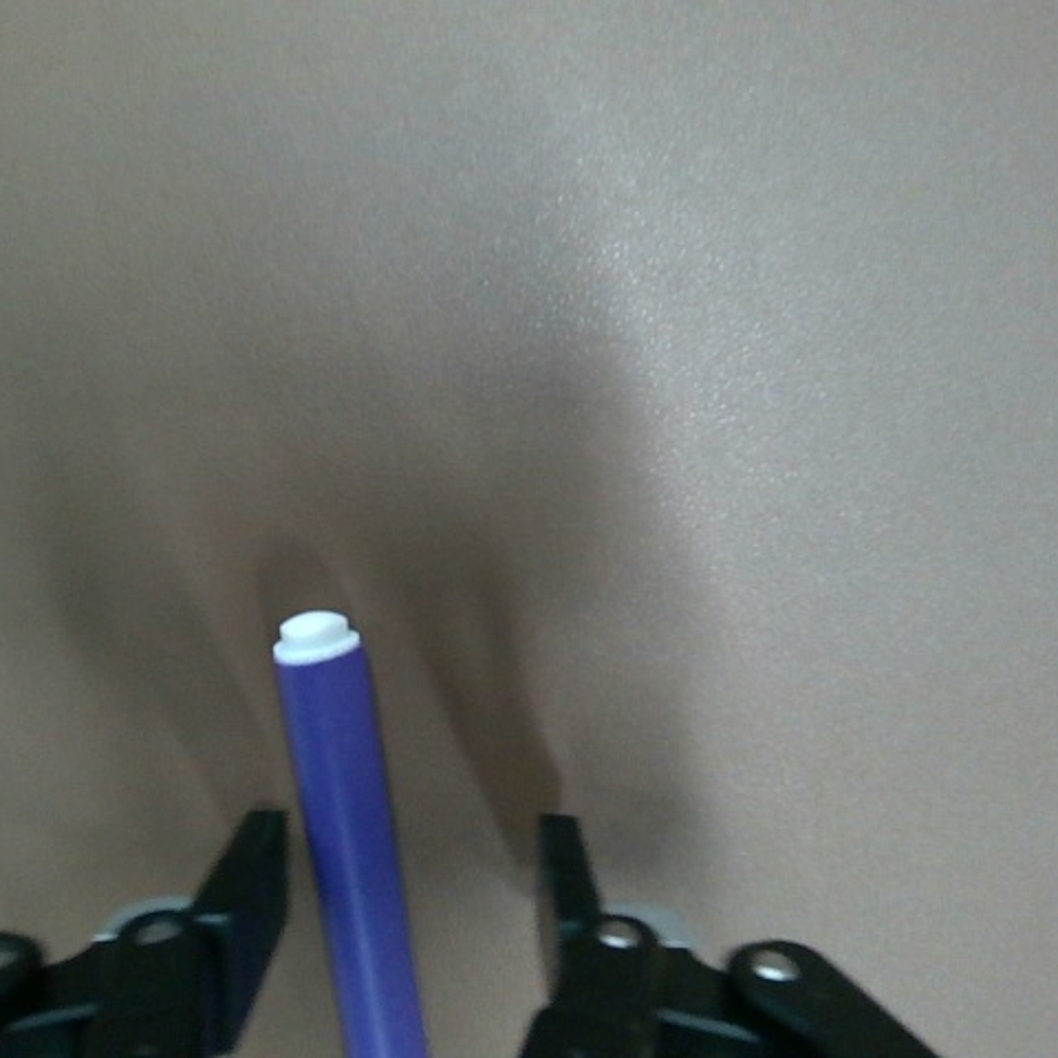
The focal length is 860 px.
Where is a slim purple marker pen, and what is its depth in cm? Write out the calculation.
Pixel: (320, 662)
Opposite edges: (310, 845), (392, 829)
Apparent span = √((392 − 310)² + (845 − 829)²) = 84 px
Real span ≈ 1.3 cm
Depth = focal length × real span ÷ apparent span = 860 × 1.3 ÷ 84 = 13.3 cm
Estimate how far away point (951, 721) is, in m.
0.146
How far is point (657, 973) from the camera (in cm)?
10.9
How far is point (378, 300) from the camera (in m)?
0.139
